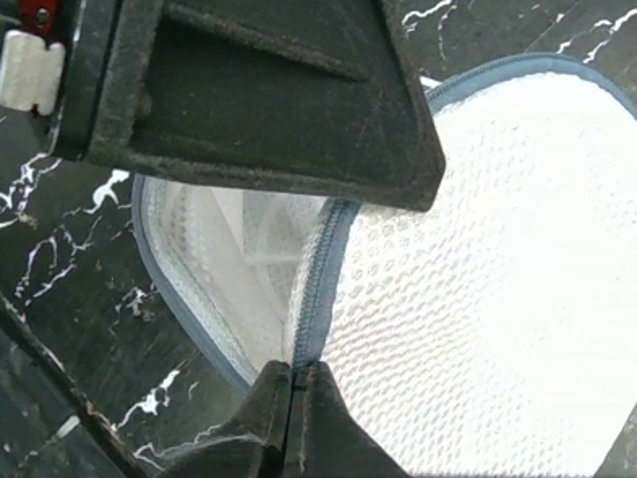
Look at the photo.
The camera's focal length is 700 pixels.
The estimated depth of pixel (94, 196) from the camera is 363 mm.
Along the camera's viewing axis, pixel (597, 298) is 207 mm out.
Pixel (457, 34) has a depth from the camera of 348 mm.
